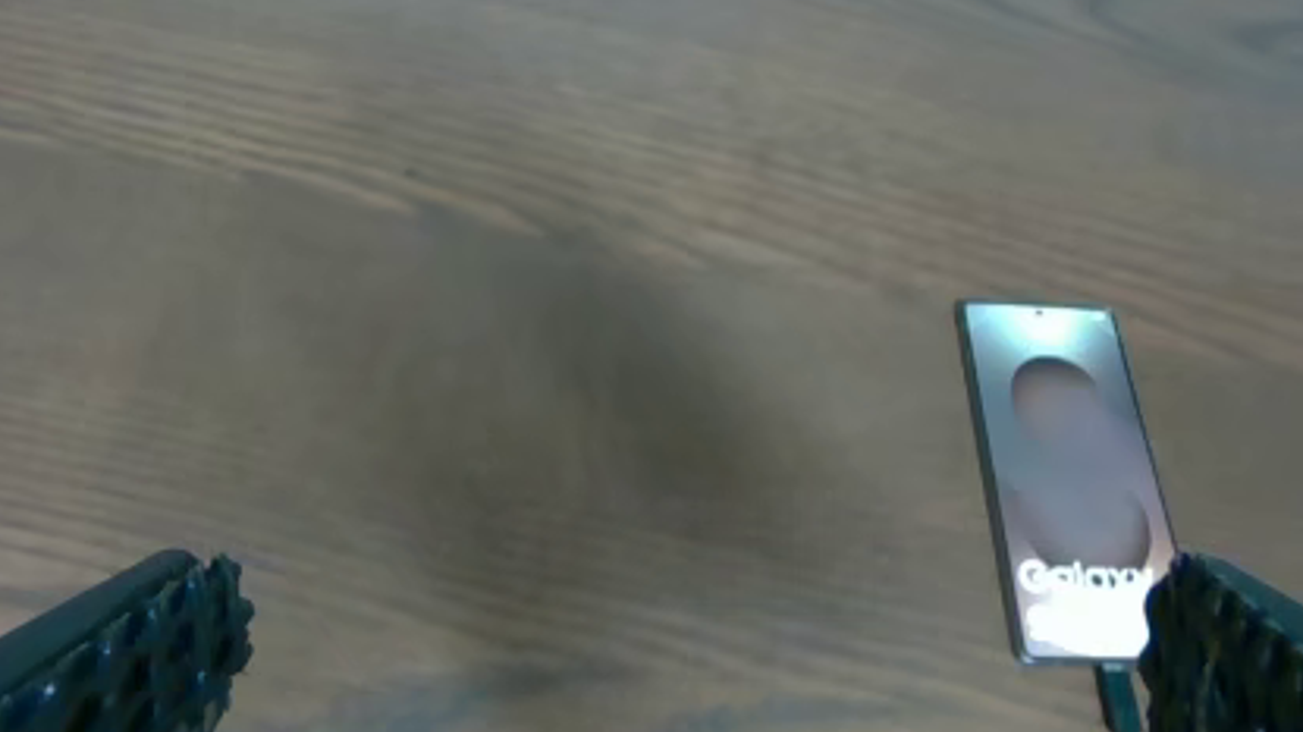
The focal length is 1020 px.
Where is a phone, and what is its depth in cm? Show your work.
Position in the image: (1069, 460)
Endpoints: (1044, 305), (1103, 662)
Span in the image = sqrt((1103 - 1044)^2 + (662 - 305)^2) = 362 px
Actual span ≈ 16.1 cm
Distance = focal length * actual span / span in the image = 1020 * 16.1 / 362 = 45.4 cm
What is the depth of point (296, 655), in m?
0.355
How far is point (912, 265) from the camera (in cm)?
49.4
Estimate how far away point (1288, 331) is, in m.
0.511
